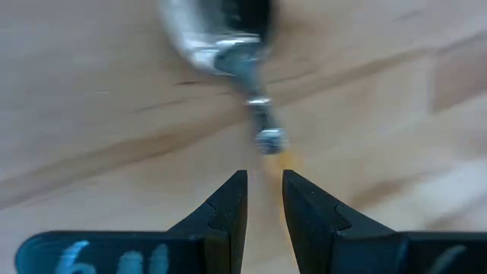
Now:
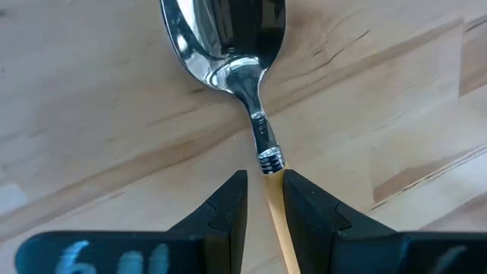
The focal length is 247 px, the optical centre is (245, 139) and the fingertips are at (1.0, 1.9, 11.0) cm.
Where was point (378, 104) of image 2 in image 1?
[359, 115]
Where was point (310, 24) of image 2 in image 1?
[297, 32]
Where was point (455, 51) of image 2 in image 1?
[424, 75]
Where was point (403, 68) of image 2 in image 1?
[381, 84]
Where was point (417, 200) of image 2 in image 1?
[390, 213]
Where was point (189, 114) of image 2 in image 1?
[178, 104]
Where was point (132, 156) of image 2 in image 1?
[113, 143]
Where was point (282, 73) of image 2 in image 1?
[270, 75]
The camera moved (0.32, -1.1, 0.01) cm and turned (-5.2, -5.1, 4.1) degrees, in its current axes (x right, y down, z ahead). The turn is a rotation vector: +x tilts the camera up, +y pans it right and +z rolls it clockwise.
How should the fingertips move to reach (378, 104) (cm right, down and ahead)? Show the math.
Match in image 1: (359, 115)
Lens distortion: small
Corrected for the turn = (359, 115) rotated by (5.2, 5.1, -4.1) degrees = (386, 81)
Parallax in y = 81 − 104 = -23 px
Pixels from centre = 81 − 139 = -58 px
Depth = (focal length × move down − pixels from centre × move ahead) / parallax = (247 × (-1.1) − (-58) × 0.01) / (-23) = (-271.7 − (-0.58)) / (-23) = -271.12 / (-23) = 11.8 cm
Right of the camera = (x − centre x) × depth / focal length = (378 − 245) × 11.8 / 247 = 6.4 cm
Down from the camera = (y − centre y) × depth / focal length = (104 − 139) × 11.8 / 247 = -1.7 cm
From the fingertips = (right, down, depth) − fingertips = (6.4, -1.7, 11.8) − (1.0, 1.9, 11.0) = (5.4, -3.6, 0.8) cm
Between the fingers? no
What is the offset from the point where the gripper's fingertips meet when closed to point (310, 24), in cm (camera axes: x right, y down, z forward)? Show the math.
Match in image 1: (297, 32)
Lens distortion: small
Corrected for the turn = (297, 32) rotated by (5.2, 5.1, -4.1) degrees = (314, -3)
Parallax in y = -3 − 24 = -27 px
Pixels from centre = -3 − 139 = -142 px
Depth = (focal length × move down − pixels from centre × move ahead) / parallax = (247 × (-1.1) − (-142) × 0.01) / (-27) = (-271.7 − (-1.42)) / (-27) = -270.28 / (-27) = 10.0 cm
Right of the camera = (x − centre x) × depth / focal length = (310 − 245) × 10.0 / 247 = 2.6 cm
Down from the camera = (y − centre y) × depth / focal length = (24 − 139) × 10.0 / 247 = -4.7 cm
From the fingertips = (right, down, depth) − fingertips = (2.6, -4.7, 10.0) − (1.0, 1.9, 11.0) = (1.6, -6.6, -1.0) cm
Between the fingers? no
